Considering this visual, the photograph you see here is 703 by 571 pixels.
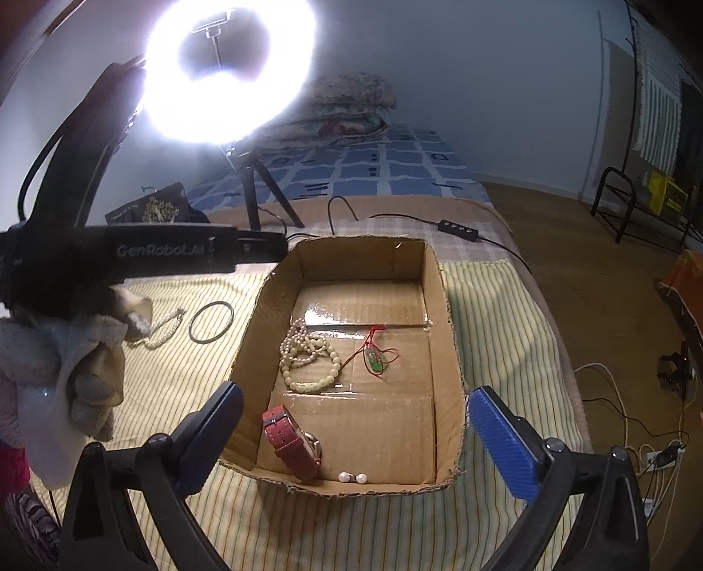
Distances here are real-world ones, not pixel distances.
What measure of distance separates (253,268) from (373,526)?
37.8 cm

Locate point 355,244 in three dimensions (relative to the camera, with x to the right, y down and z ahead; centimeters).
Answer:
(0.4, -4.9, 32.5)

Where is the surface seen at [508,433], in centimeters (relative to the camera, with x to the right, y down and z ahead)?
(5.4, 4.9, 7.1)

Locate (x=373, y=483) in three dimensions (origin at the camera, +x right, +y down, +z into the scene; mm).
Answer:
(17, 154, 173)

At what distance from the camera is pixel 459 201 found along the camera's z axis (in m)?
0.541

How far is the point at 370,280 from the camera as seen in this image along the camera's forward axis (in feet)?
1.144

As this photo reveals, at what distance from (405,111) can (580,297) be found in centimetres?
130.8

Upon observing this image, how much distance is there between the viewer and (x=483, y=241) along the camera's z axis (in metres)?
0.414

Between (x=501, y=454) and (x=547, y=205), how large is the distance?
178.0 cm

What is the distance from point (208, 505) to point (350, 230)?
17.23 inches

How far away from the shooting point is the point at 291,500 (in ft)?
0.549

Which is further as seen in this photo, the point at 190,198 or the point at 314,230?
the point at 190,198

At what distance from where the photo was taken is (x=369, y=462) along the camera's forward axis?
0.186 meters

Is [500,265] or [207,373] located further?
[500,265]

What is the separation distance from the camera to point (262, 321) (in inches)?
10.20

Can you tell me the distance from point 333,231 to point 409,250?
0.617 ft

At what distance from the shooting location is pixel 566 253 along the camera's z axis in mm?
948

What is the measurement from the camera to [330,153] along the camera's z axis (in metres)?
0.951

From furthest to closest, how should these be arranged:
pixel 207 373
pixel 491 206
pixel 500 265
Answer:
pixel 491 206 > pixel 500 265 > pixel 207 373

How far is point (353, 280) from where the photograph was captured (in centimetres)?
35.2

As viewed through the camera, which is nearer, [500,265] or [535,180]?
[500,265]

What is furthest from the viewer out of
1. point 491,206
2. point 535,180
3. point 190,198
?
point 535,180
